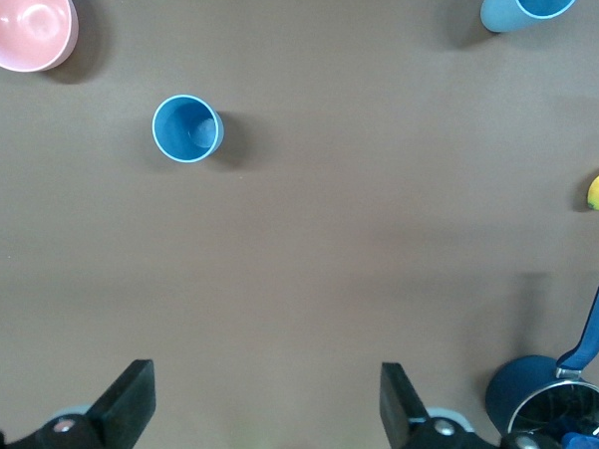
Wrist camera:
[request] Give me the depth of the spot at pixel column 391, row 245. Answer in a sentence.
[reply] The spot at pixel column 391, row 245 lies at roughly 60.4 cm from the camera.
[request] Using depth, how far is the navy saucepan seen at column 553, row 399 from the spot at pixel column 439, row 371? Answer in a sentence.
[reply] The Euclidean distance from the navy saucepan seen at column 553, row 399 to the spot at pixel column 439, row 371 measures 16.7 cm.
